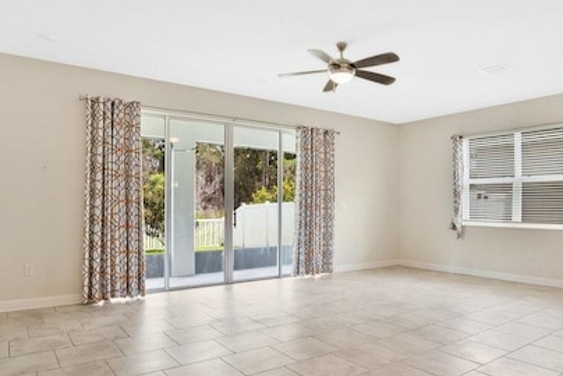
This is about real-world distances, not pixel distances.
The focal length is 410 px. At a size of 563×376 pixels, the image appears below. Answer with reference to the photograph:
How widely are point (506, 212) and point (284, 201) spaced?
356cm

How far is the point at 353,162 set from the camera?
743 cm

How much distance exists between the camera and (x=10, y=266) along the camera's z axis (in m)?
4.69

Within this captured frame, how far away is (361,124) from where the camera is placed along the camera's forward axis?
760 centimetres

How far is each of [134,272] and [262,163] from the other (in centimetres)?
257

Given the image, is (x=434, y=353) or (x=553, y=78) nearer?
(x=434, y=353)

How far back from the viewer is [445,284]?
5846 mm

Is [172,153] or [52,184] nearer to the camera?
[52,184]

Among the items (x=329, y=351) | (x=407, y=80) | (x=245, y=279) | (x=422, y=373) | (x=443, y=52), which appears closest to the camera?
(x=422, y=373)

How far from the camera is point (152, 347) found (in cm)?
342

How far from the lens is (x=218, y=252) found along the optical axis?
6.56 m

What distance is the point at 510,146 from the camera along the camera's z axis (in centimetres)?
615

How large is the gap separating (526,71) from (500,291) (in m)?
2.88

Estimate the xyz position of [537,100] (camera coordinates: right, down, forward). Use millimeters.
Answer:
(3856, -1304, 5907)

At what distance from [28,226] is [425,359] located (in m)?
4.41

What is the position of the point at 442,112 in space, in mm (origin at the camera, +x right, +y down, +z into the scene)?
(2825, -1315, 6982)

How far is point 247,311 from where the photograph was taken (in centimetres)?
456

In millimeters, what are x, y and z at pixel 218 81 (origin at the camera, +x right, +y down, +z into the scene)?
(-821, -1404, 5609)

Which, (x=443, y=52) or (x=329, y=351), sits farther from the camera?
(x=443, y=52)

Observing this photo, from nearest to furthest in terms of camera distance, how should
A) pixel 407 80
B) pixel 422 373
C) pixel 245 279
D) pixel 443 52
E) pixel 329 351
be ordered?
pixel 422 373
pixel 329 351
pixel 443 52
pixel 407 80
pixel 245 279

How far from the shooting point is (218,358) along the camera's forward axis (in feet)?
10.3

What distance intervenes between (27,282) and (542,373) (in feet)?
16.9

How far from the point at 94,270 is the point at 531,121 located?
253 inches
